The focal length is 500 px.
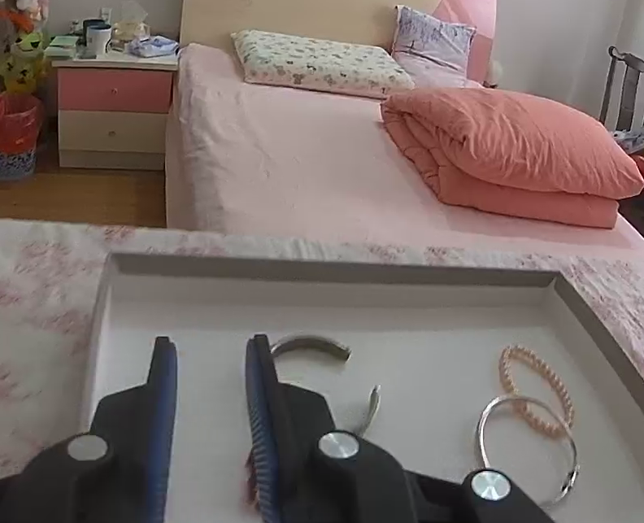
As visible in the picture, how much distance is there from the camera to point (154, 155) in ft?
5.914

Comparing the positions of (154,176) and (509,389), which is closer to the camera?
(509,389)

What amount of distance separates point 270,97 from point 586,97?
2.252 metres

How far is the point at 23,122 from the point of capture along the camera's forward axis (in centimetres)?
148.5

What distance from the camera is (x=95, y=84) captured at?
1575mm

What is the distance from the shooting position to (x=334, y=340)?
11.24 inches

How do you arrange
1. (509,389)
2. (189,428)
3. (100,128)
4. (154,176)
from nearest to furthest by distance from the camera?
(189,428), (509,389), (100,128), (154,176)

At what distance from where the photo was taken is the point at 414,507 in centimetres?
6.8

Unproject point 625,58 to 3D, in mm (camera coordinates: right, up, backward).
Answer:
(1632, 973, -2078)

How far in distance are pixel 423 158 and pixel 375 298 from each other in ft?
3.562

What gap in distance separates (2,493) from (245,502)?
0.146 meters

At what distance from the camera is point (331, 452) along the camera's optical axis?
7.8 cm

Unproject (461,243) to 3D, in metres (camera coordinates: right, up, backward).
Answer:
(0.311, 0.036, -1.078)

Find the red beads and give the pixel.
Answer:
(250,469)

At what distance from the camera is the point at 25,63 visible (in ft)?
5.032

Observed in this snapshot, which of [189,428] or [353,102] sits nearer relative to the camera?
[189,428]

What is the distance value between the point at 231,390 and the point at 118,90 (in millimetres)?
1675

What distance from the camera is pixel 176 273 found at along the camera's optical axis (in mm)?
268
